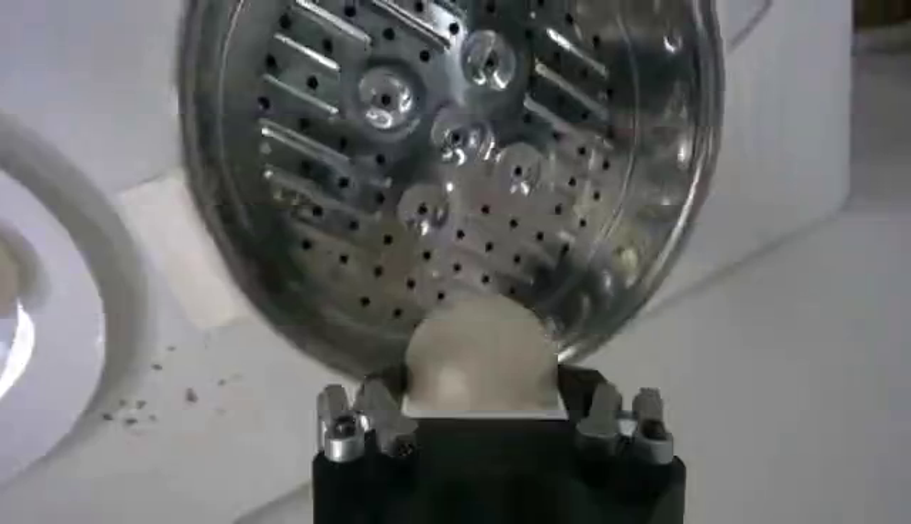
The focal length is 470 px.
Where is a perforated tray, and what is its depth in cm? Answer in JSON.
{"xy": [456, 157], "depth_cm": 31.9}
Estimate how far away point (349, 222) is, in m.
0.310
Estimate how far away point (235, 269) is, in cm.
23.8
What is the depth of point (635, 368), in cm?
55.0
